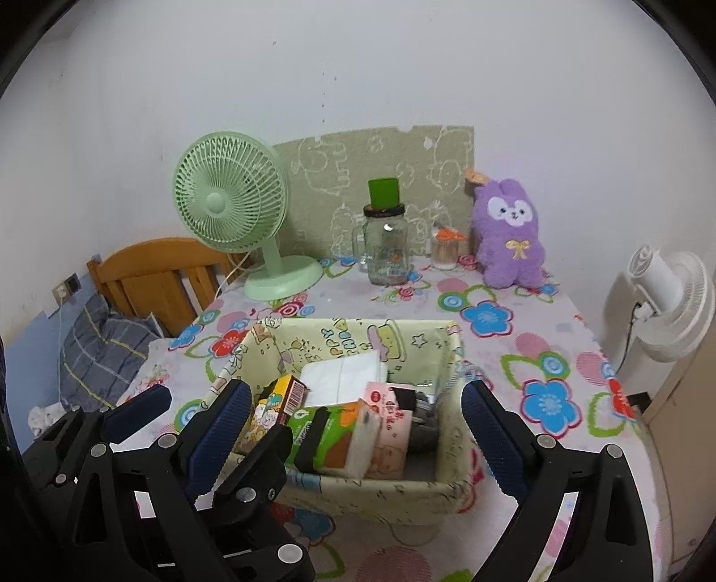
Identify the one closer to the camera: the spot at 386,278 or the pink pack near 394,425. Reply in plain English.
Of the spot at 386,278 and the pink pack near 394,425, the one in front from the camera's view is the pink pack near 394,425.
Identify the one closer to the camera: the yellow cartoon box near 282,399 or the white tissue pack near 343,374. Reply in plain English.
Of the yellow cartoon box near 282,399 and the white tissue pack near 343,374, the one in front from the camera's view is the yellow cartoon box.
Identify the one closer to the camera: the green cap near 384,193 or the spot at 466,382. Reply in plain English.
Of the green cap near 384,193 and the spot at 466,382, the one in front from the camera's view is the spot at 466,382.
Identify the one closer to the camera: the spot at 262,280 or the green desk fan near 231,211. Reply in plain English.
Of the spot at 262,280 and the green desk fan near 231,211, the one in front from the camera's view is the green desk fan near 231,211.
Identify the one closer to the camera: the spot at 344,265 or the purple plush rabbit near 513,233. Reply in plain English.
Of the spot at 344,265 and the purple plush rabbit near 513,233, the one in front from the camera's view is the purple plush rabbit near 513,233.
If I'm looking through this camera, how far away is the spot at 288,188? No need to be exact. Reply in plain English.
The spot at 288,188 is at a depth of 16 inches.
